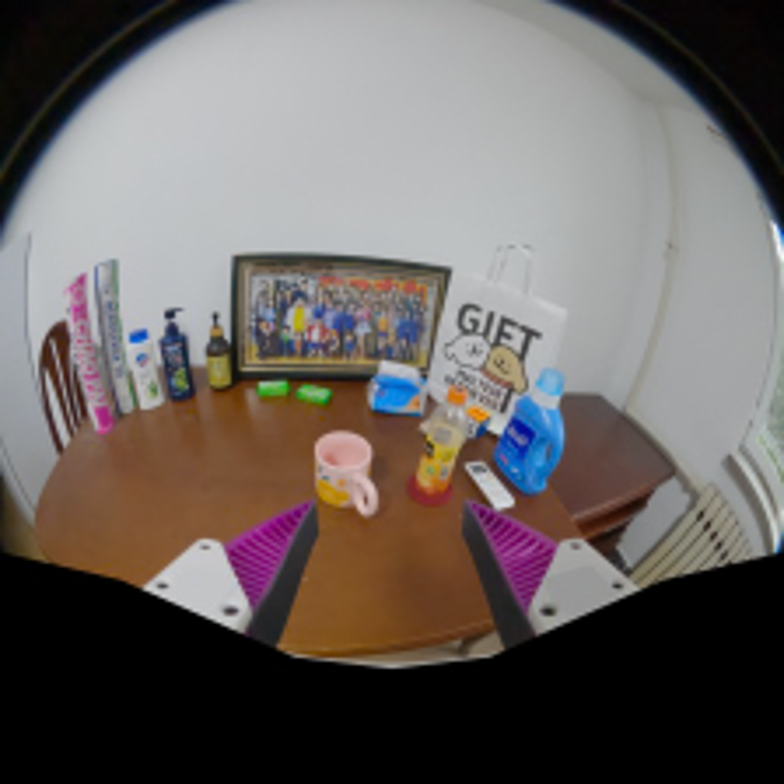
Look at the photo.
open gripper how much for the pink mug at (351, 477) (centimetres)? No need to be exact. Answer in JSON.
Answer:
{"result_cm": 8}
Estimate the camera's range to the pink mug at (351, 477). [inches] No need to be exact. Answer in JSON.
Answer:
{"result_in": 18}
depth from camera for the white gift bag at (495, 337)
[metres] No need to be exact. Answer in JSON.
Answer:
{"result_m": 0.69}
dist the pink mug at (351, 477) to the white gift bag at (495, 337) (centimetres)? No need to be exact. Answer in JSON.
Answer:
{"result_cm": 46}
